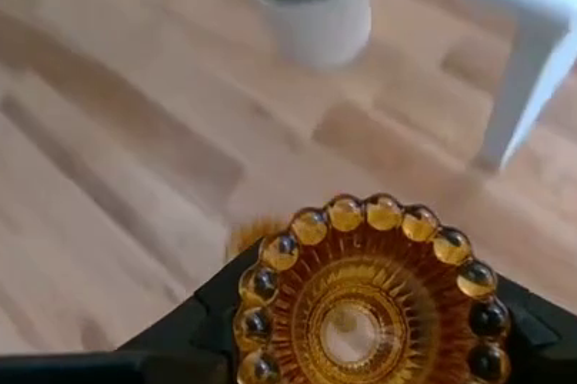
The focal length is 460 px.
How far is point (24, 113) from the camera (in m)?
0.390
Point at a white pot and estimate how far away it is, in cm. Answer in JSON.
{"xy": [320, 23], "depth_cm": 29.2}
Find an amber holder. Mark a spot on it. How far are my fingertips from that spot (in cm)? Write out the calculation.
Where the fingertips would meet: at (350, 253), depth ≈ 10.9 cm
Amber holder: at (372, 320), depth ≈ 7.5 cm
Ahead = object depth - fingertip depth = 7.5 - 10.9 = -3.4 cm
Right of the fingertips ≈ 0.0 cm
Down from the fingertips ≈ 0.5 cm
Distance = √(ahead² + right² + down²) = √((-3.4)² + 0.0² + 0.5²) = 3.4 cm
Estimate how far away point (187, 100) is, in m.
0.361
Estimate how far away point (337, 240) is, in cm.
7.6
